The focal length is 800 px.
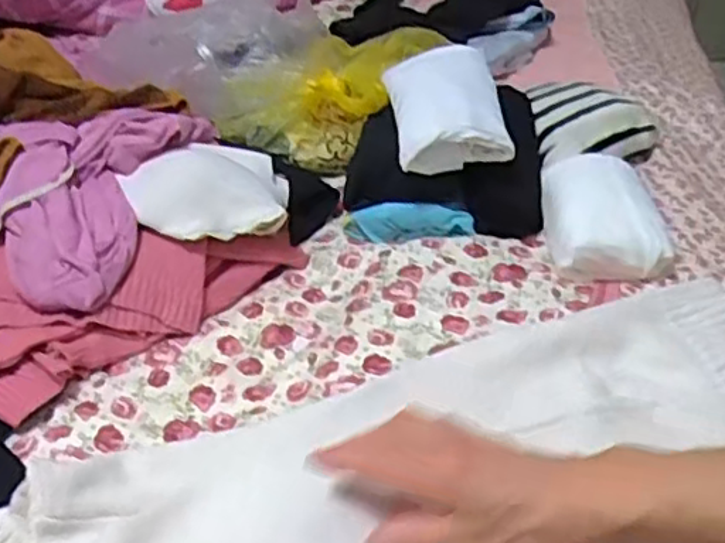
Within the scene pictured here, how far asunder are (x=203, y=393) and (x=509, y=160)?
33.3cm

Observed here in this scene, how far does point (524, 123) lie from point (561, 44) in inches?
16.30

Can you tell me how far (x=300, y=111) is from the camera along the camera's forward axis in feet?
2.874

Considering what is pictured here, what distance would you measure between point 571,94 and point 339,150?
0.840 feet

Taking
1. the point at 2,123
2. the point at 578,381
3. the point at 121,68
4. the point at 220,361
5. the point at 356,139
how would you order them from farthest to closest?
1. the point at 121,68
2. the point at 356,139
3. the point at 2,123
4. the point at 220,361
5. the point at 578,381

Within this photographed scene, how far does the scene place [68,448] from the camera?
0.577m

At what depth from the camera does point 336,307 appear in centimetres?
68.7

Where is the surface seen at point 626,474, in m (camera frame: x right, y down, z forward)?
(0.134, 0.103, 0.406)

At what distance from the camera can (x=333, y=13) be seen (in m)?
1.325

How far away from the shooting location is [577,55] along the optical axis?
1146mm

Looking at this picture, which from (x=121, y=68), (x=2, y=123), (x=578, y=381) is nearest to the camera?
(x=578, y=381)

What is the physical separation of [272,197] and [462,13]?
60.6cm

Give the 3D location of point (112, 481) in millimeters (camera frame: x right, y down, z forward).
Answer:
(-162, 136, 513)

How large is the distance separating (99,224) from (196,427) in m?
0.200

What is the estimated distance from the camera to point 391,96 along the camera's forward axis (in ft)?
2.554

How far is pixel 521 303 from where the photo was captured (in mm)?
661

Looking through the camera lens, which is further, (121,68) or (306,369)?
(121,68)

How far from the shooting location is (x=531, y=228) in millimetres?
763

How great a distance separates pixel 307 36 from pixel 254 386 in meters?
0.500

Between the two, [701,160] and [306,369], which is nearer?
[306,369]

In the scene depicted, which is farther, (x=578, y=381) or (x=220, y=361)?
(x=220, y=361)

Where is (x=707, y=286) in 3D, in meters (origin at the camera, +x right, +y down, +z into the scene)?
(0.283, 0.012, 0.660)

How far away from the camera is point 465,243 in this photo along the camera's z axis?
2.402 ft
